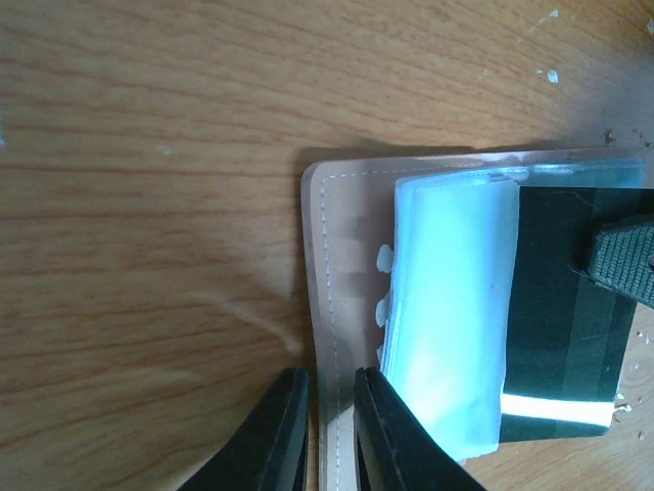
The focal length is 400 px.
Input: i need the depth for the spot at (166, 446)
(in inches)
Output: ~3.3 in
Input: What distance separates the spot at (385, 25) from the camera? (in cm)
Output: ~9.2 cm
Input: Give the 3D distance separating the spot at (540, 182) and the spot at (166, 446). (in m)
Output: ~0.126 m
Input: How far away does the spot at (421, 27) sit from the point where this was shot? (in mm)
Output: ~97 mm
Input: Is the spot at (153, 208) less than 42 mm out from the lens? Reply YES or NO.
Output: NO
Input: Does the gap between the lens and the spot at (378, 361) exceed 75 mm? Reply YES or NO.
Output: YES
